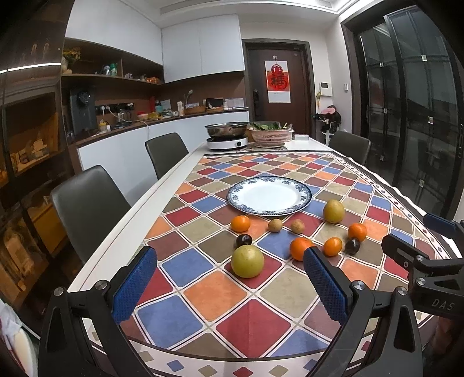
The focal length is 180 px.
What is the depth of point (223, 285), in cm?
23.8
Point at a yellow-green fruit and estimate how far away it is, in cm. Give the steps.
Pixel: (247, 262)
Edge pixels: (230, 261), (264, 261)
Apparent size = 264 - 230 = 34 px
Actual size ~ 4.7 cm
Depth = focal length * actual size / apparent size = 180 * 4.7 / 34 = 24.9 cm
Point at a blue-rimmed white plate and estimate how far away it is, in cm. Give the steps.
Pixel: (271, 195)
Edge pixels: (227, 196), (311, 196)
Apparent size = 311 - 227 = 84 px
Actual size ~ 21.7 cm
Depth = focal length * actual size / apparent size = 180 * 21.7 / 84 = 46.5 cm
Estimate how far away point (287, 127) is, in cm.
105.2
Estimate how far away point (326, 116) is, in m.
1.916
